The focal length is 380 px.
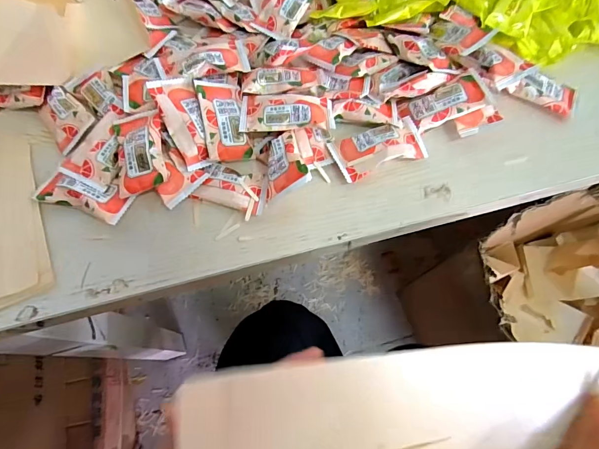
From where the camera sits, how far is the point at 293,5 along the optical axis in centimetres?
33.5

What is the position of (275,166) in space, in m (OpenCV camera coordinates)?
(-0.018, -0.044, 0.280)

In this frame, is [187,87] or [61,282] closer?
[61,282]

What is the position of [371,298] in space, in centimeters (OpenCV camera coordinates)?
(18.5, 19.1, 100.1)

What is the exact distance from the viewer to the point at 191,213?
0.949 ft

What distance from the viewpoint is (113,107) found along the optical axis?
30.1 centimetres

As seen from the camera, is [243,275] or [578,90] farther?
[243,275]

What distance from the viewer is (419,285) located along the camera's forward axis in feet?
2.905

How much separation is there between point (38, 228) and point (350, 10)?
31.2 centimetres

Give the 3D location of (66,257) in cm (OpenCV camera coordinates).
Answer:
(-17.1, 2.4, 26.6)

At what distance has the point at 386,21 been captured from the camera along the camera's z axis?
0.340 m

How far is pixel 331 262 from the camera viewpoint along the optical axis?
3.373 feet

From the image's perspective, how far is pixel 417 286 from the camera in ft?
2.929

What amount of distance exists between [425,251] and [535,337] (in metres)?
0.315

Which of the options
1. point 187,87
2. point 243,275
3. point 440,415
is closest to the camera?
point 440,415

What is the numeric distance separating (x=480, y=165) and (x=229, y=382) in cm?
27.0

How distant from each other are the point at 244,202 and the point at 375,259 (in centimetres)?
78.7

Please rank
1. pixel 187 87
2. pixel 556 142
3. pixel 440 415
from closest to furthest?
1. pixel 440 415
2. pixel 187 87
3. pixel 556 142

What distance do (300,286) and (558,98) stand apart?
738 millimetres

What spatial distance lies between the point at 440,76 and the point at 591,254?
705 millimetres

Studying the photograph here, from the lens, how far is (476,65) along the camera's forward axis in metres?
0.327

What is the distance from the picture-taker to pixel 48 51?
285 mm

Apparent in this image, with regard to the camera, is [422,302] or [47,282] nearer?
[47,282]
